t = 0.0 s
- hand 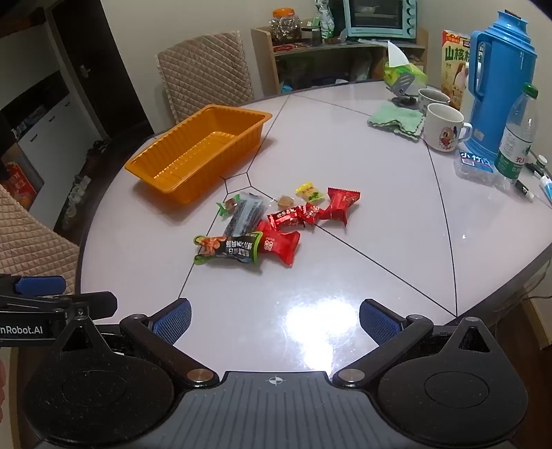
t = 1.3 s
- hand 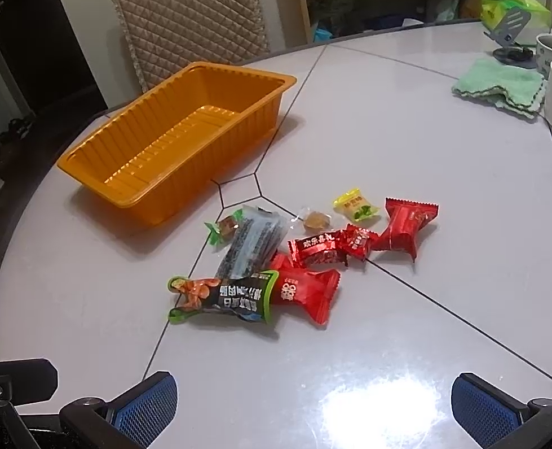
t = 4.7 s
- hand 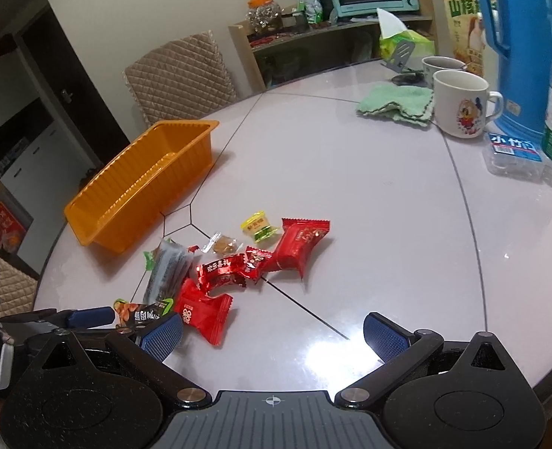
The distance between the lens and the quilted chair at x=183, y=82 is 106 cm.
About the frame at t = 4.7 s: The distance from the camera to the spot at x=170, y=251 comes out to 28 cm.
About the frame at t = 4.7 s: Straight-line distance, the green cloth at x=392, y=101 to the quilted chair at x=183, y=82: 99 cm.
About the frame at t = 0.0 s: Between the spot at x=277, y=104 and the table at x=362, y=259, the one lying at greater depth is the spot at x=277, y=104.
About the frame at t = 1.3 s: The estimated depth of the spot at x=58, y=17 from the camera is 244 cm.
